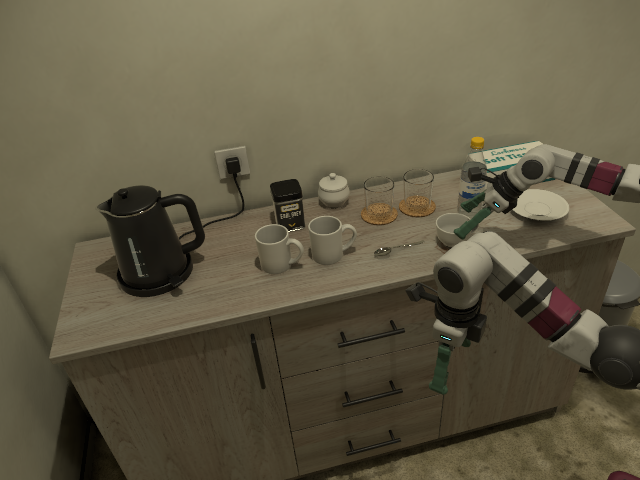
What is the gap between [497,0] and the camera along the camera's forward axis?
4.372ft

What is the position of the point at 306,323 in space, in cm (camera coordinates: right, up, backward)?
(-3.2, -19.7, -123.8)

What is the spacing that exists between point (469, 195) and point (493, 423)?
87.6 cm

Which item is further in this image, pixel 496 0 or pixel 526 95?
pixel 526 95

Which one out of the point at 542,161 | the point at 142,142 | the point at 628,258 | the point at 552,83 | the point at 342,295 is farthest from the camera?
the point at 628,258

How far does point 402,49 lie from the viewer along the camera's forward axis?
4.424ft

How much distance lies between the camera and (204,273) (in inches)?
50.62

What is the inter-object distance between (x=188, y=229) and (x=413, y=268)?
2.047 ft

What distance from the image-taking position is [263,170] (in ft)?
4.777

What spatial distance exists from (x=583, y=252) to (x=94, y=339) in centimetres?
118.4

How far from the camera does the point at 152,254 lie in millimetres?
1187

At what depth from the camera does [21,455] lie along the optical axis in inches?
52.74

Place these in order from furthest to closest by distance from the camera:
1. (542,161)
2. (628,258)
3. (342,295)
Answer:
(628,258) → (342,295) → (542,161)

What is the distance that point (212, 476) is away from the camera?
59.44 inches

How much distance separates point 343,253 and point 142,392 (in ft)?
1.919

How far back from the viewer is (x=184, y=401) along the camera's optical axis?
4.253ft

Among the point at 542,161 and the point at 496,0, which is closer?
the point at 542,161

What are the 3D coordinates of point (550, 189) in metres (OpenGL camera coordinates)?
(0.646, 0.141, -1.468)

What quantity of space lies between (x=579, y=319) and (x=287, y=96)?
2.943 feet

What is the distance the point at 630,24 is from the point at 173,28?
1235mm

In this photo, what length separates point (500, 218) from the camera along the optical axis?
4.518ft

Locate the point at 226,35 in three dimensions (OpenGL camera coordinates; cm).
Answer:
(-21.9, 47.9, -122.8)

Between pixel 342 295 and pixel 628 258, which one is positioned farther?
pixel 628 258
